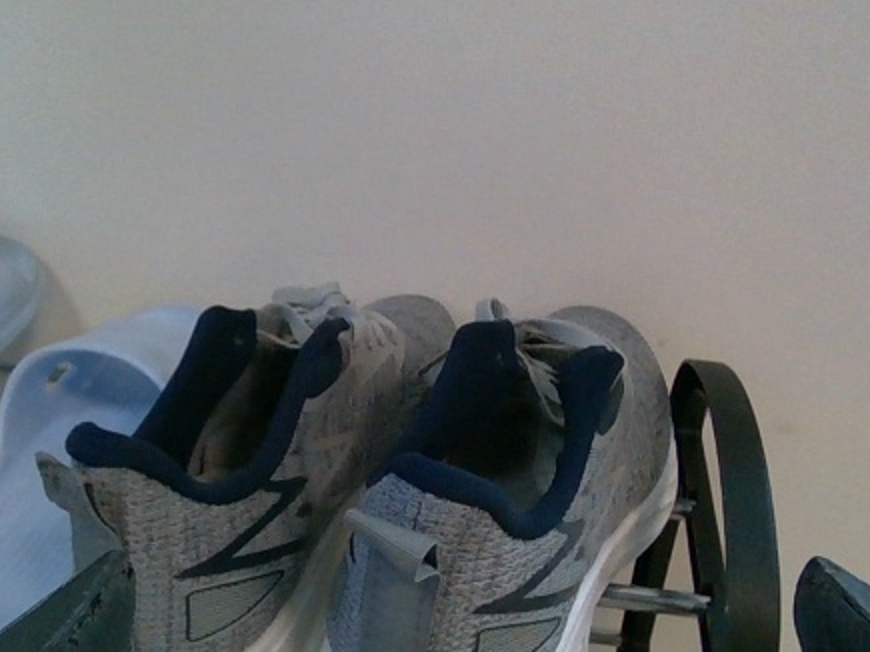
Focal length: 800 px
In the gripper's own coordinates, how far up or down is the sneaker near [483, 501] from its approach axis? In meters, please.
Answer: 0.036 meters down
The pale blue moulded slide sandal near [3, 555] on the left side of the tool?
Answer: yes
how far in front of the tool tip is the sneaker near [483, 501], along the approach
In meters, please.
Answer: around 0.063 meters
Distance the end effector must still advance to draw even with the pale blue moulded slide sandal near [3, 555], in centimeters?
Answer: around 15.3 centimeters
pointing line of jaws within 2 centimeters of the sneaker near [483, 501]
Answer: no
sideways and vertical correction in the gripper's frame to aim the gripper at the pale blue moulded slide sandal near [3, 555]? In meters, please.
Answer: 0.158 meters left / 0.131 meters down
